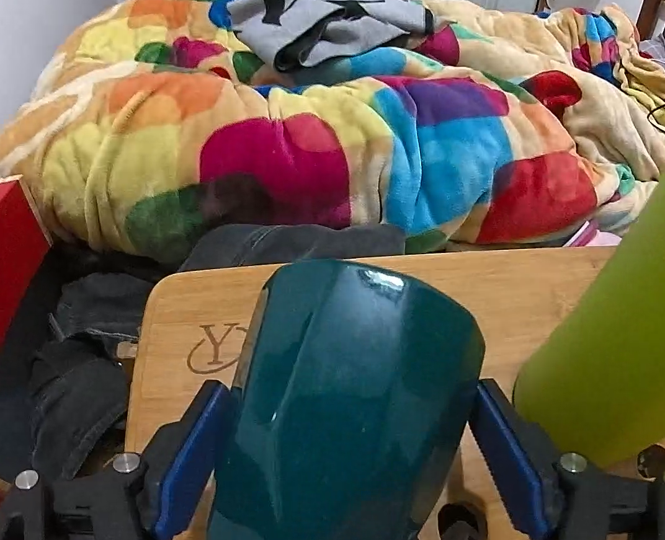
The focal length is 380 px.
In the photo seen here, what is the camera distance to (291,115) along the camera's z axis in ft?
1.072

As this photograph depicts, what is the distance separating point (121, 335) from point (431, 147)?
335mm

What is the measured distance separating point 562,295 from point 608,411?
102 mm

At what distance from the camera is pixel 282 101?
1.109ft

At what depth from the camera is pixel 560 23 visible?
65.8 centimetres

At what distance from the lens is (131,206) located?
12.00 inches

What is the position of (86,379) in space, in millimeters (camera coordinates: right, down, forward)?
(-229, 98, 290)

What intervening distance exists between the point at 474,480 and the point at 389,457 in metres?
0.071

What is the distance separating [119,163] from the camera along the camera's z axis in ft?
0.958

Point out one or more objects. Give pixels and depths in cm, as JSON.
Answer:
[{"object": "wooden table", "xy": [525, 283], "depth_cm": 18.1}]

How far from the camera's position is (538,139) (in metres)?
0.361

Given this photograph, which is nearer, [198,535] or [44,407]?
[198,535]

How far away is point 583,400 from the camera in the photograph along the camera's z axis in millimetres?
95

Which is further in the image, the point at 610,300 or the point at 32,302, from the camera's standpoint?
the point at 32,302

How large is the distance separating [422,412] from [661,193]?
79 mm

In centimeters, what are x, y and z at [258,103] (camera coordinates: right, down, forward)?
(-7.1, -15.7, 33.1)

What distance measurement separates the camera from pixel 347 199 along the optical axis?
34.1cm

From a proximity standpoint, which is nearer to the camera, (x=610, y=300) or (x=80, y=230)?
(x=610, y=300)
